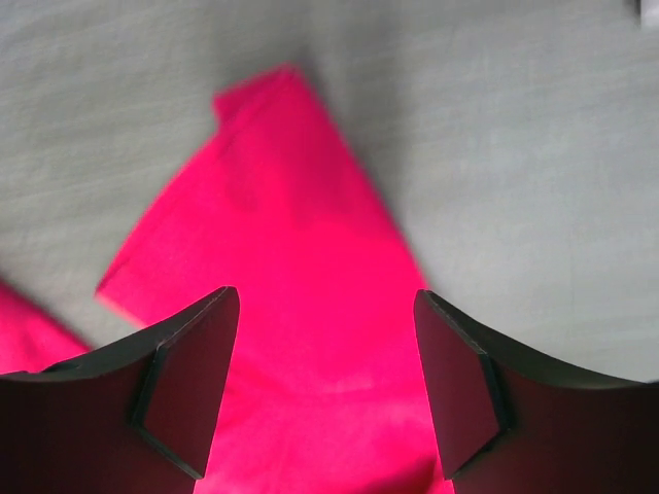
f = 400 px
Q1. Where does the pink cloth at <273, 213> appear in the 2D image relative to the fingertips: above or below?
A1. Above

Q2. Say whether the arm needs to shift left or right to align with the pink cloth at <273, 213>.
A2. Left

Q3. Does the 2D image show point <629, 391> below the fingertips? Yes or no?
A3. Yes

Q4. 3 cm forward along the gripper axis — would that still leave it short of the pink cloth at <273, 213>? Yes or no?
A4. Yes

